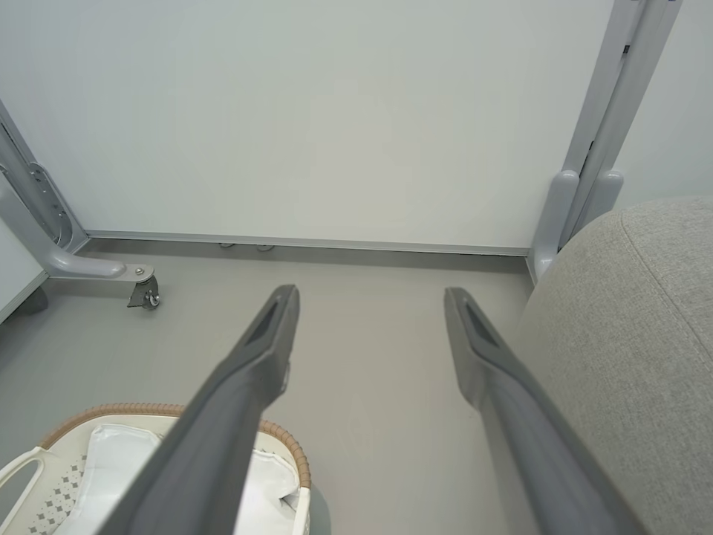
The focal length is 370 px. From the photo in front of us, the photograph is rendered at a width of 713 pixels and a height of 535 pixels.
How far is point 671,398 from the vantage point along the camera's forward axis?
0.215 meters

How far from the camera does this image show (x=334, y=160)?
1.984 ft

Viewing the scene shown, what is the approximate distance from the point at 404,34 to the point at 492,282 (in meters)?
0.462

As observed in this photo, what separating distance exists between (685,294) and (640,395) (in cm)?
7.6

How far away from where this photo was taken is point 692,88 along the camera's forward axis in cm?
46.9

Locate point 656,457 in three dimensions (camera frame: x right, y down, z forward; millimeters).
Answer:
(178, 113, 209)

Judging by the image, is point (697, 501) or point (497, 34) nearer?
point (697, 501)

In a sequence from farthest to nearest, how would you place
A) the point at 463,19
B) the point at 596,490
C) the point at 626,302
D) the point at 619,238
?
the point at 463,19
the point at 619,238
the point at 626,302
the point at 596,490

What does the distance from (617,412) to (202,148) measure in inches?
25.73

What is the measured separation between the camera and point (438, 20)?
1.510 ft

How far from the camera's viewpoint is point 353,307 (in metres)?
0.686

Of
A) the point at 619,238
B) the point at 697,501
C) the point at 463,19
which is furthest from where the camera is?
the point at 463,19

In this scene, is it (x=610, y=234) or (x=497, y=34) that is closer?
(x=610, y=234)

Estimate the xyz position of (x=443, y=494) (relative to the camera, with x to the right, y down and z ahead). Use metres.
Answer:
(0.108, 0.280, 0.447)

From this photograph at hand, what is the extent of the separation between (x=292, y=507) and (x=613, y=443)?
294 millimetres

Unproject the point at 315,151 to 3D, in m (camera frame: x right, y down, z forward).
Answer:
(-0.067, -0.191, 0.598)

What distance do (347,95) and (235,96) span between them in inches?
6.80

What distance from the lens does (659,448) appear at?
20.9 centimetres

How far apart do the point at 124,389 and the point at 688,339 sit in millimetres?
697

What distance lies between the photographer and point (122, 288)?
75.5 cm

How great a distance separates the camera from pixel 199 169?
646 millimetres

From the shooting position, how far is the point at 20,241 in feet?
2.060
